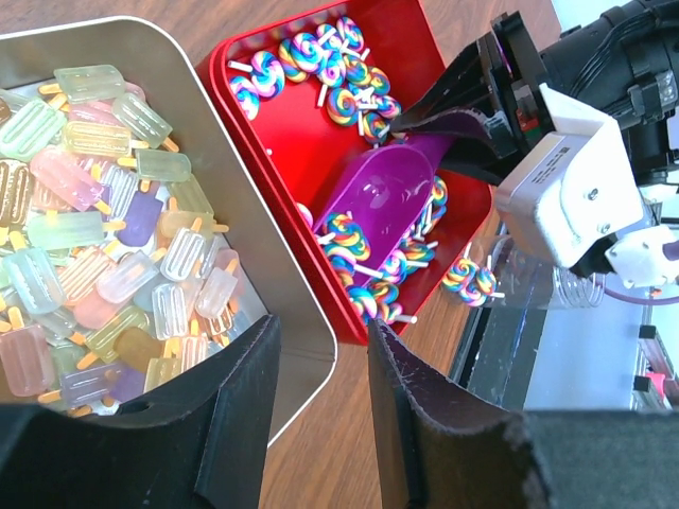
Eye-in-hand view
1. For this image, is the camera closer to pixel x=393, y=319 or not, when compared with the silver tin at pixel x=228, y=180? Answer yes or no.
no
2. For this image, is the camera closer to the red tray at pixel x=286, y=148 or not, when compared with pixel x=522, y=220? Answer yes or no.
no
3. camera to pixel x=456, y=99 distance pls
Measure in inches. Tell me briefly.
Pixel x=456, y=99 is at a depth of 9.7 in.
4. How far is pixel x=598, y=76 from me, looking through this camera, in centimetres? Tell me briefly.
The distance between the lens and pixel x=598, y=76 is 19.1 cm.
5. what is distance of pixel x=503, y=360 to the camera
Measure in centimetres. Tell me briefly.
Relative to the camera, pixel x=503, y=360 sits at a depth of 44.7 cm.
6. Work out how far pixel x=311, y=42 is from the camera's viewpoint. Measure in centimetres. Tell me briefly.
Measured from the camera, pixel x=311, y=42 is 27.2 cm away.
